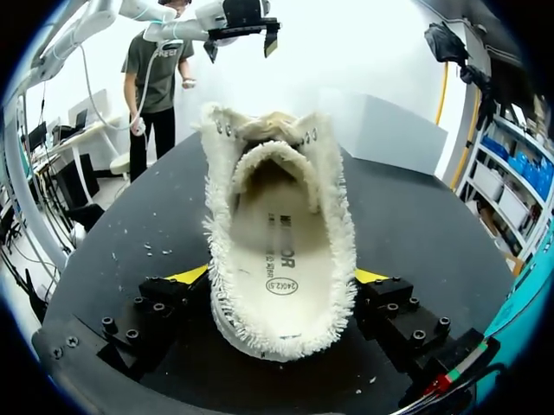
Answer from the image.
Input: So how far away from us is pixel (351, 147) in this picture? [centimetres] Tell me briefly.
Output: Close to 36.0 cm.
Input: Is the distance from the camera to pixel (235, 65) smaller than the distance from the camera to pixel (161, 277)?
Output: No
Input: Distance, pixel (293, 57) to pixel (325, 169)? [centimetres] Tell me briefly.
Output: Approximately 158.6 cm.
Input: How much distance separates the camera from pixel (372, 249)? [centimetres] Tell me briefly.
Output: The camera is 14.9 cm from pixel (372, 249).
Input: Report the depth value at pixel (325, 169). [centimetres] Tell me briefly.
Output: The camera is 10.0 cm from pixel (325, 169).
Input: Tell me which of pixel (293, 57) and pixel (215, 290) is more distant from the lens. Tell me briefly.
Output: Pixel (293, 57), I'd say.
